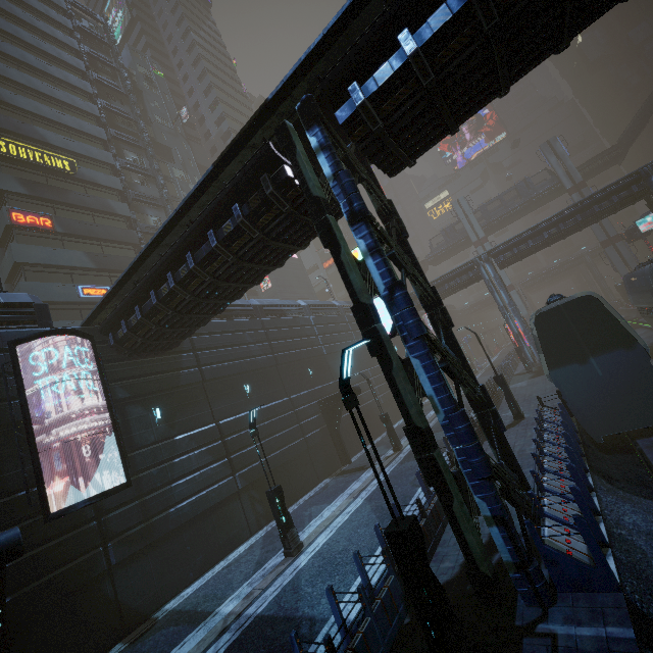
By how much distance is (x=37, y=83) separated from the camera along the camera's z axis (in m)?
29.2

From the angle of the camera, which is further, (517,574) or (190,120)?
(190,120)

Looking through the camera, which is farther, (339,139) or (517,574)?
(339,139)

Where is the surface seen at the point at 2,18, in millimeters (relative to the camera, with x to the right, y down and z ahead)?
(-29115, -27647, 29344)

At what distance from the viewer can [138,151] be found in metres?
39.1

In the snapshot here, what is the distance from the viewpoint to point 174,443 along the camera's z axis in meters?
15.4

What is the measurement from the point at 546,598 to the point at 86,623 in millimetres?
13980

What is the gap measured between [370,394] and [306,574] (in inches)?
822

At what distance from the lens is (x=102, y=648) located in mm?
10977

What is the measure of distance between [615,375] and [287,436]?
1657 centimetres

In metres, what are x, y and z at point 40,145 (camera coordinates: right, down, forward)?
(-23.94, -15.15, 27.31)

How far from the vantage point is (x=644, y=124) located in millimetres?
45500

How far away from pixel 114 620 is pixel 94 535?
2.96 m

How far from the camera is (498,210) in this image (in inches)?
2117

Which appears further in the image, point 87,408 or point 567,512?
point 87,408

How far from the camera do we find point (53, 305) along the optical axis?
2300 cm

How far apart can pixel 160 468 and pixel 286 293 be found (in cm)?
3436

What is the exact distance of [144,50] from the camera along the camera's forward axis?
177ft

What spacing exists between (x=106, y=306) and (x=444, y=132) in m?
14.4

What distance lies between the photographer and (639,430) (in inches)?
464

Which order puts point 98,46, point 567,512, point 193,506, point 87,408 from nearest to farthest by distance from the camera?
point 567,512 < point 87,408 < point 193,506 < point 98,46

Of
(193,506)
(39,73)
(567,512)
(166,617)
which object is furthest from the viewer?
(39,73)

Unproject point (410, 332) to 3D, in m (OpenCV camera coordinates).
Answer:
(1.80, 0.12, 7.00)
